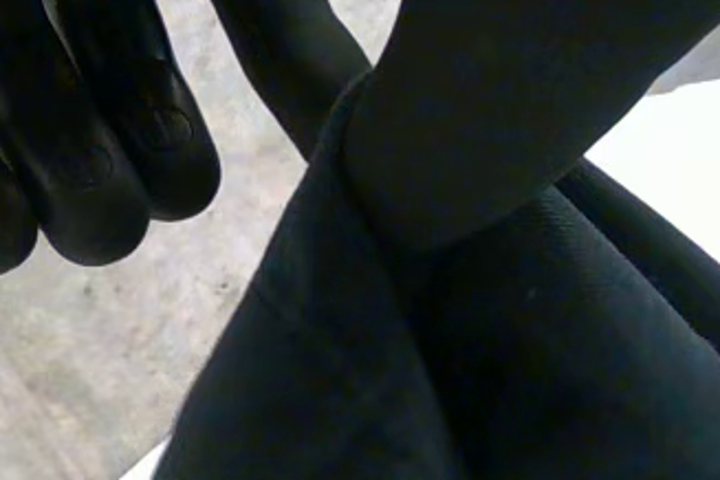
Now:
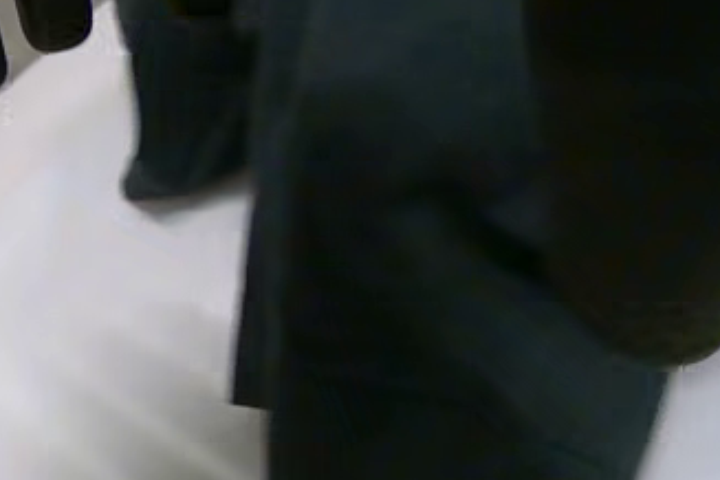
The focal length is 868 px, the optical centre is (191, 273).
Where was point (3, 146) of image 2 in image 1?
out of view
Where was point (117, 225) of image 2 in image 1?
out of view
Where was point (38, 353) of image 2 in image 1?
out of view
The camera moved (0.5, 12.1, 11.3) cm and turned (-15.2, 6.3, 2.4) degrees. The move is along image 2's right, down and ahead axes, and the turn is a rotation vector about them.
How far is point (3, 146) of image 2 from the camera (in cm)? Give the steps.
Same point in image 1: out of view, so can't triangulate
Depth by eye ≈ 58.2 cm
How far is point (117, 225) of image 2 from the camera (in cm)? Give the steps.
Same point in image 1: out of view, so can't triangulate
Depth by eye ≈ 40.6 cm
